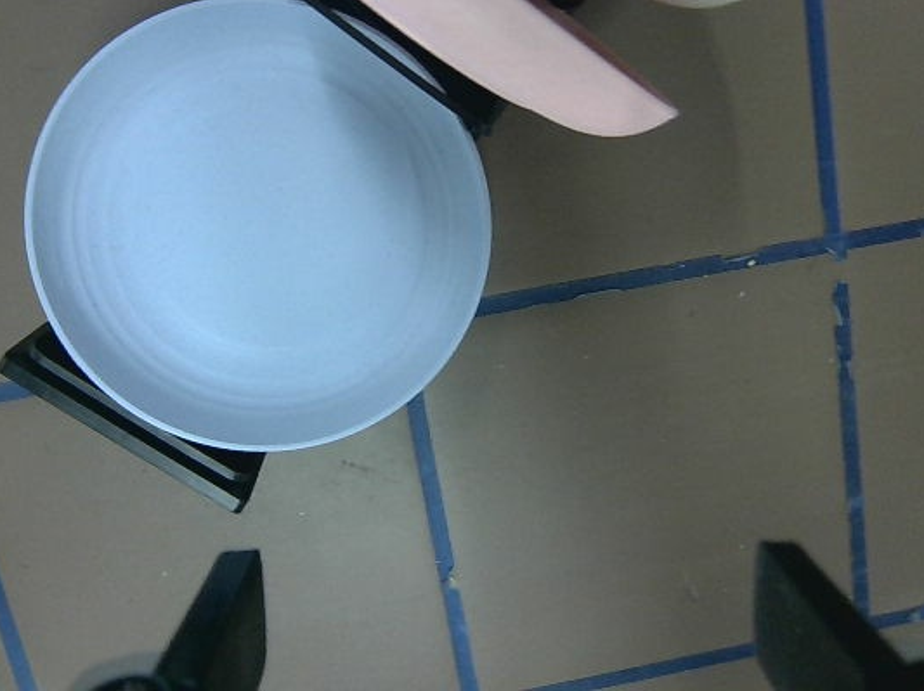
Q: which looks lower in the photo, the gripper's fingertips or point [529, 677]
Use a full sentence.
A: Point [529, 677] is lower in the photo.
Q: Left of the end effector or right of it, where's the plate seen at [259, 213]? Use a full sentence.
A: Relative to my fingers, the plate seen at [259, 213] is on my left.
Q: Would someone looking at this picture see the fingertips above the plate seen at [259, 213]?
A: No.
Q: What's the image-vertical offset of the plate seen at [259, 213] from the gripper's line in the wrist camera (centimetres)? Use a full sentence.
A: Seen from the wrist camera, the plate seen at [259, 213] sits off the gripper axis vertically, at 6.3 cm up.
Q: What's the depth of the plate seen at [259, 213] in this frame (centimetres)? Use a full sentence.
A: The plate seen at [259, 213] has a depth from the camera of 38.7 cm.
